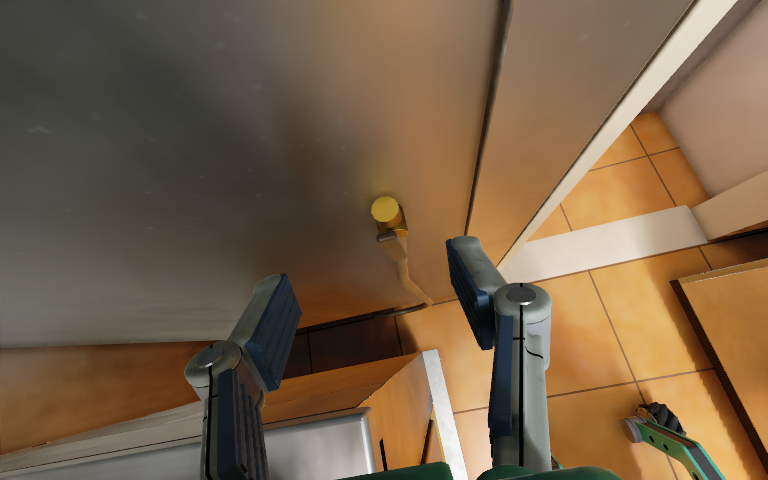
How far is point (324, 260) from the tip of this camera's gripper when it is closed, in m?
0.295

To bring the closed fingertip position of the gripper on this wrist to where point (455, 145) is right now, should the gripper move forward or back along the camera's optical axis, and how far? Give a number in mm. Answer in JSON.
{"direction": "forward", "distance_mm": 90}

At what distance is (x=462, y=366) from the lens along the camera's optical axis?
1.018 metres

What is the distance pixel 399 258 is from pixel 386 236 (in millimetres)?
59

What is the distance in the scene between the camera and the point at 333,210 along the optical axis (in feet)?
0.900

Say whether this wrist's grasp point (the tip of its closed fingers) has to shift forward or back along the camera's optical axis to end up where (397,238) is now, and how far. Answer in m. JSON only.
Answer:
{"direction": "forward", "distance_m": 0.101}

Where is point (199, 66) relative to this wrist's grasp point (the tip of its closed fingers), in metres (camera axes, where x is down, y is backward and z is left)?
(-0.092, 0.000, 0.071)

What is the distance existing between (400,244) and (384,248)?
0.043 ft

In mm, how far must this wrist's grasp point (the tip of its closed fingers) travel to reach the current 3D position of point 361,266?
355

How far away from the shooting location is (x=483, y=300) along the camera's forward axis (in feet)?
0.296

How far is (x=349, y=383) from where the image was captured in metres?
0.477

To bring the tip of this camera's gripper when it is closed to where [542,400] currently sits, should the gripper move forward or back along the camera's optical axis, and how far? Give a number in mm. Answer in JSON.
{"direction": "back", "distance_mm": 60}

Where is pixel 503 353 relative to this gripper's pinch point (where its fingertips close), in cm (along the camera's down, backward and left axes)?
(0.6, 5.5, -3.3)

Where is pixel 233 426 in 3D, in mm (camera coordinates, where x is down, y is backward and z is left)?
(42, -68, 34)

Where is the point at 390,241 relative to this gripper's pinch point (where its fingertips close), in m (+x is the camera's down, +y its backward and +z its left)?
(-0.019, -0.100, -0.010)

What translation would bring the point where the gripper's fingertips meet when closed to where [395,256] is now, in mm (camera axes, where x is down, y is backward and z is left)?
(-6, -142, -16)

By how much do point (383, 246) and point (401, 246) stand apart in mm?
19

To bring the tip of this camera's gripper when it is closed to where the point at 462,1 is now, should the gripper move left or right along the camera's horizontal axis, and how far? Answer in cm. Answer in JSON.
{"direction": "right", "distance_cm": 3.7}

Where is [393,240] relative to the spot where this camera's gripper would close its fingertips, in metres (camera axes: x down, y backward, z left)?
(-0.020, -0.099, -0.012)

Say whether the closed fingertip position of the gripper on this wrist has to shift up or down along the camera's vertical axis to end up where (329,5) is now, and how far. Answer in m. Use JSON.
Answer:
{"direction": "up", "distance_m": 0.108}
